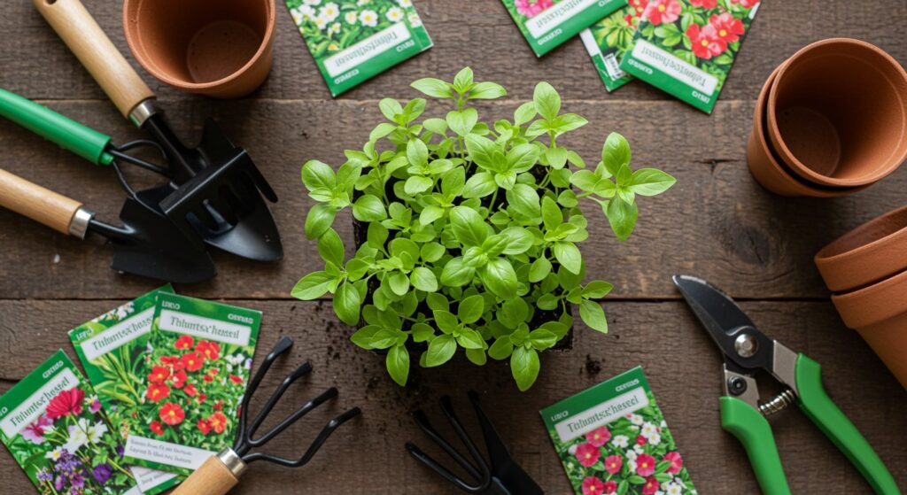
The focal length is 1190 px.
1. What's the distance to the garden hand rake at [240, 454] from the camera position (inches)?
31.2 in.
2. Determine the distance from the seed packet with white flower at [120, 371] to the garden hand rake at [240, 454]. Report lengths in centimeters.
10.4 cm.
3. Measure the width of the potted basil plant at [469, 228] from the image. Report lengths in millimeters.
222 mm.
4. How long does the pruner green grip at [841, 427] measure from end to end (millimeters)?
109 mm.
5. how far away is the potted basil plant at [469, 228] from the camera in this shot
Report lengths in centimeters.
65.3 cm.
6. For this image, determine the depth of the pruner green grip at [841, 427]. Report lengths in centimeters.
79.1 cm.
